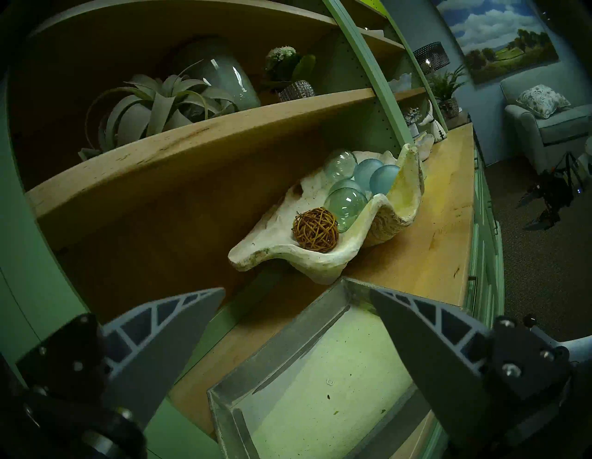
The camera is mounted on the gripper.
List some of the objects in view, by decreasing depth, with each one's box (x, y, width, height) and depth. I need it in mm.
1. table lamp: [413, 42, 37, 34], 1897 mm
2. green air plant: [430, 64, 37, 38], 1796 mm
3. white flower potted plant: [403, 108, 18, 30], 1086 mm
4. glass ball: [324, 149, 33, 33], 622 mm
5. glass ball: [354, 158, 29, 33], 620 mm
6. glass ball: [328, 179, 36, 16], 586 mm
7. glass ball: [370, 164, 30, 31], 509 mm
8. green air plant: [263, 46, 53, 44], 502 mm
9. glass ball: [324, 188, 44, 45], 493 mm
10. brown wicker ball: [292, 207, 47, 46], 396 mm
11. gray rectangular tray: [207, 278, 222, 181], 314 mm
12. green air plant: [79, 74, 157, 86], 272 mm

